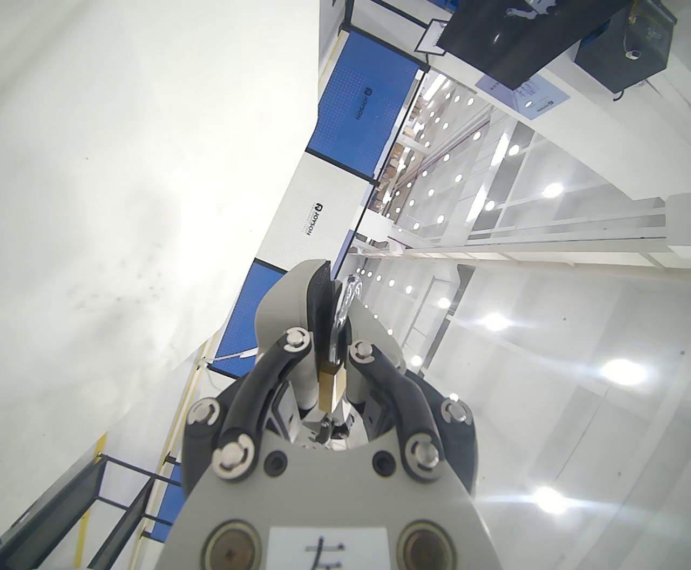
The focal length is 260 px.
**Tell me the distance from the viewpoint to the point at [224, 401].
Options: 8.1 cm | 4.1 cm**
8.1 cm

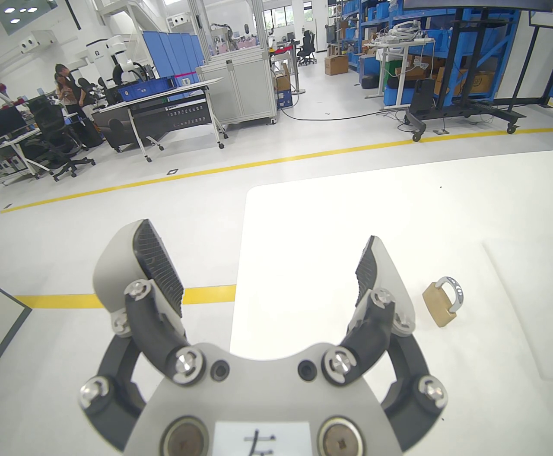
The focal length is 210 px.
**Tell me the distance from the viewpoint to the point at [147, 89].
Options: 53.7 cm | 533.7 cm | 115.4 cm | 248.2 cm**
248.2 cm

